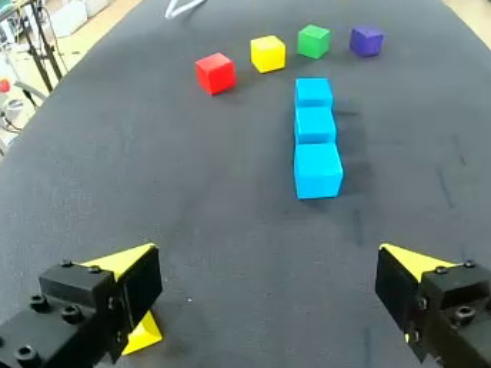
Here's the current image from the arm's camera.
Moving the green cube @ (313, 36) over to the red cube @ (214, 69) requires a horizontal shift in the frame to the left.
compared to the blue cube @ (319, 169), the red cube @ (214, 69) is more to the left in this shot.
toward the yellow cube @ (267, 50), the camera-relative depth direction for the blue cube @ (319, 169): farther
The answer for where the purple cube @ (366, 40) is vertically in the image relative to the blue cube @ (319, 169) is up.
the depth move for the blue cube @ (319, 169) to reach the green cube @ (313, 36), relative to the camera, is farther
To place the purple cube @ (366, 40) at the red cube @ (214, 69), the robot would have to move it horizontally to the left in the image.
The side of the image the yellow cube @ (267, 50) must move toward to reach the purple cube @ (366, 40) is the right.
